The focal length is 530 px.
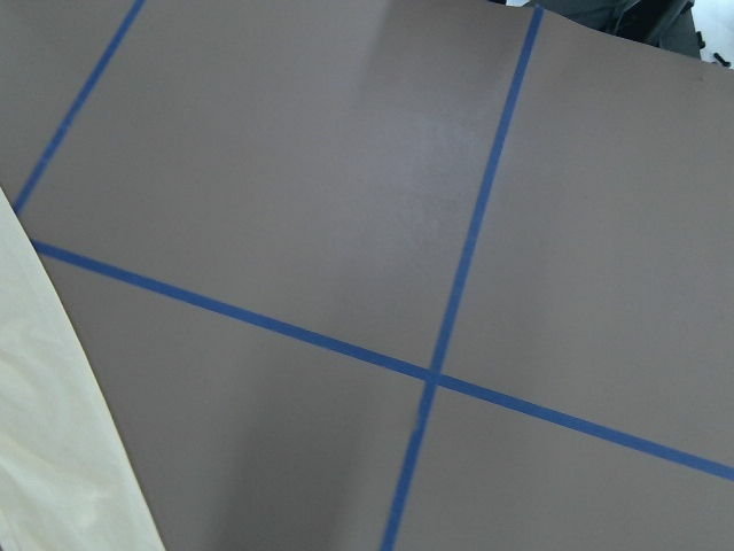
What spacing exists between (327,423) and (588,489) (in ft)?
0.69

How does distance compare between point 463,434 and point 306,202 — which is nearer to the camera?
point 463,434

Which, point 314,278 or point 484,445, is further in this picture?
point 314,278

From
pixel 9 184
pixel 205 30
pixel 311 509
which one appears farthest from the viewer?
pixel 205 30

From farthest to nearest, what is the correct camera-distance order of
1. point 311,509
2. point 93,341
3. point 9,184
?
1. point 9,184
2. point 93,341
3. point 311,509

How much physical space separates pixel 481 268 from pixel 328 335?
147 mm

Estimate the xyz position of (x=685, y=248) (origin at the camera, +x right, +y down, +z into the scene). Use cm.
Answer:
(28.7, -2.3, 48.0)

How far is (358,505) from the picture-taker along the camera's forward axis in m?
0.41

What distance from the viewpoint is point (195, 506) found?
1.322 ft

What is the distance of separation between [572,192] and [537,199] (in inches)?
1.38

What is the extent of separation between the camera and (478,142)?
510 mm

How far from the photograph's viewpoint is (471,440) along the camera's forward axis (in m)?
0.42

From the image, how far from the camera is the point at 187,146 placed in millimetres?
501

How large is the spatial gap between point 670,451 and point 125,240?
0.49m

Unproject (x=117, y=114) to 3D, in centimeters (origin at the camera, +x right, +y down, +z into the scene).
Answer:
(-24.2, -15.4, 51.1)

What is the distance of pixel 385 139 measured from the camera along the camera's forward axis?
509 mm

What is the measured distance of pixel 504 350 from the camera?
1.466 feet

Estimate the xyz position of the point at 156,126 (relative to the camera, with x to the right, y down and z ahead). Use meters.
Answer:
(-0.203, -0.140, 0.507)

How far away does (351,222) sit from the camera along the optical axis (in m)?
0.48

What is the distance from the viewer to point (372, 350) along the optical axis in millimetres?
444

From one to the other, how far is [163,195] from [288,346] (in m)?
0.18

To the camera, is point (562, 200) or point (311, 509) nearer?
point (311, 509)

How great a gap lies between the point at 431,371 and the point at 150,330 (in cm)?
23.8
